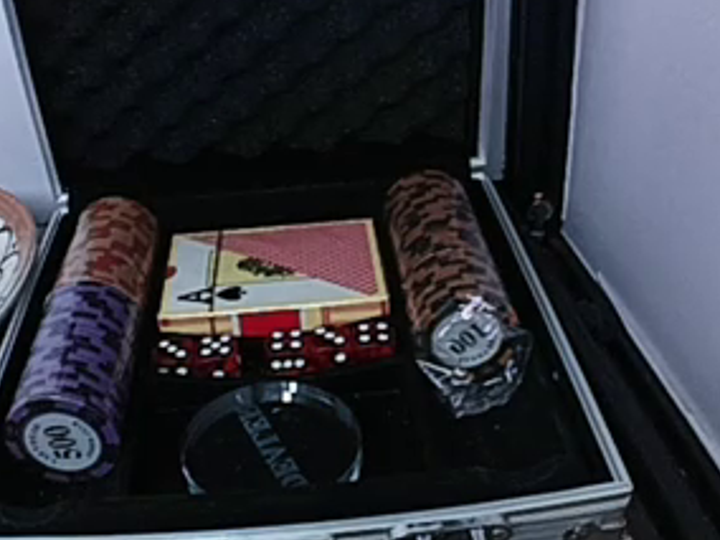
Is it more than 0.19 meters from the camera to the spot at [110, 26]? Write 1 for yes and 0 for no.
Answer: 1
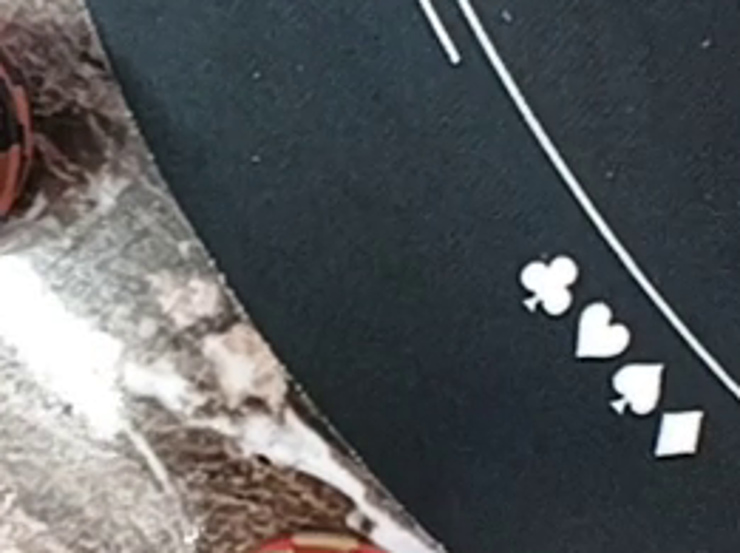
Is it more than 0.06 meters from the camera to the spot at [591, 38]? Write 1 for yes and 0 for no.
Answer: 1
